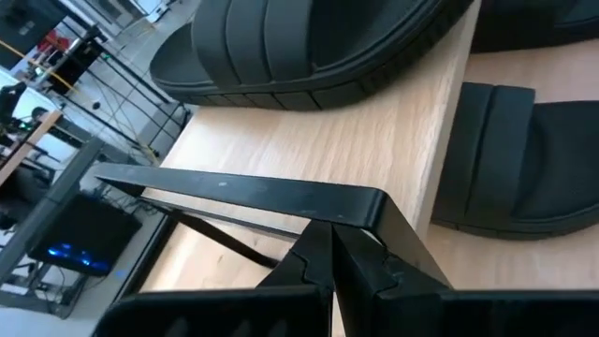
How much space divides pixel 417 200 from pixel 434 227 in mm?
163

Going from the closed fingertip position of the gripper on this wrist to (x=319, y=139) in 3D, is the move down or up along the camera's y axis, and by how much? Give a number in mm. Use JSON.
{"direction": "up", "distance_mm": 33}

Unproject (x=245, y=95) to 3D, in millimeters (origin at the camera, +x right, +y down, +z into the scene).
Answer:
(-29, -39, 158)

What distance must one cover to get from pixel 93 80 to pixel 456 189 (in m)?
2.691

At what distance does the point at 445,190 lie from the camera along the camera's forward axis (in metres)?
0.206

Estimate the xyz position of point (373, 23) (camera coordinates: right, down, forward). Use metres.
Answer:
(0.028, -0.056, 0.115)

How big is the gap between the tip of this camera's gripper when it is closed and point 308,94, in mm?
56

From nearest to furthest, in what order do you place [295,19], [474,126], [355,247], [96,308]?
[355,247] → [295,19] → [474,126] → [96,308]

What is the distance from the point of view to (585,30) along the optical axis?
24.9 cm

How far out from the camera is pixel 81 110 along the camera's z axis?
6.963 ft

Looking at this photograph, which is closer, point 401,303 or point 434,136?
point 401,303

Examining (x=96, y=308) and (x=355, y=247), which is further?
(x=96, y=308)

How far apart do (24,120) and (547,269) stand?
2.602 m

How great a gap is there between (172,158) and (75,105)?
241.7cm

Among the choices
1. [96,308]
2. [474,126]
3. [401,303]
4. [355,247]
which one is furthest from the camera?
[96,308]

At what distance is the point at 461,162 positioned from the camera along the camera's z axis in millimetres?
203

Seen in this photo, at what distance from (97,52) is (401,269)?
105.74 inches

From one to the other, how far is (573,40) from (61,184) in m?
2.486

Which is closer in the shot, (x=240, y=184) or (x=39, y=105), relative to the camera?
(x=240, y=184)

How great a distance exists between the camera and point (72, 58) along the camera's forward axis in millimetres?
2006

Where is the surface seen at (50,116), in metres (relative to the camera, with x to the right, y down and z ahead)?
(-1.558, -0.341, 1.856)

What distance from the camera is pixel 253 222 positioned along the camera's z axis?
126 mm

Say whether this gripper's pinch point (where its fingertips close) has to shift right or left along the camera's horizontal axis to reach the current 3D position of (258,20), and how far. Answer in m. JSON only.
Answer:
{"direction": "left", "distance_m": 0.028}

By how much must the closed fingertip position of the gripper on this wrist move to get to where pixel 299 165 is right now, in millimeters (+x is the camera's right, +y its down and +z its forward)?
(-11, -22, 20)

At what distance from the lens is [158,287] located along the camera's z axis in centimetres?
39.0

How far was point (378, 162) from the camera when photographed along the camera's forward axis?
4.16 inches

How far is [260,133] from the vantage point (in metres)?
0.160
